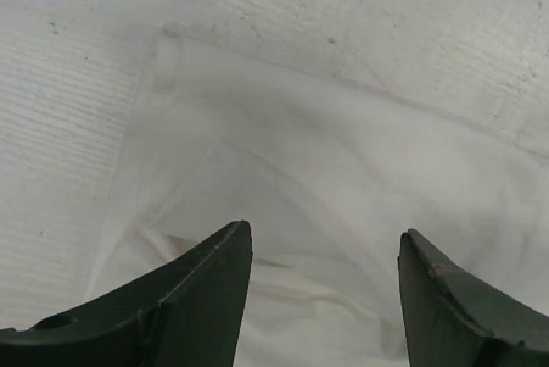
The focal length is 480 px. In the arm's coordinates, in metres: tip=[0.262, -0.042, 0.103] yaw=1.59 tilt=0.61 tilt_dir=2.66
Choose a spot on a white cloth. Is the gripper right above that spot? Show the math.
White cloth: pixel (332, 166)
Going straight down, the gripper lands at: (271, 151)
Gap right in the picture: about 0.032 m
Gap up in the picture: about -0.011 m
Picture right, in the arm's axes = (cos(yaw), sin(yaw)) = (cos(1.59), sin(1.59)) = (-0.019, 1.000)
Picture up, in the arm's axes = (-sin(yaw), cos(yaw)) = (-1.000, -0.019)
Move = gap right * picture right + gap up * picture up = 0.032 * (-0.019, 1.000) + (-0.011) * (-1.000, -0.019) = (0.010, 0.032) m
New position = tip + move = (0.262, -0.042) + (0.010, 0.032) = (0.272, -0.010) m
Distance to move = sqrt(0.010^2 + 0.032^2) = 0.034 m
Lined up (within 0.02 m)? 0.034 >= 0.02, so no
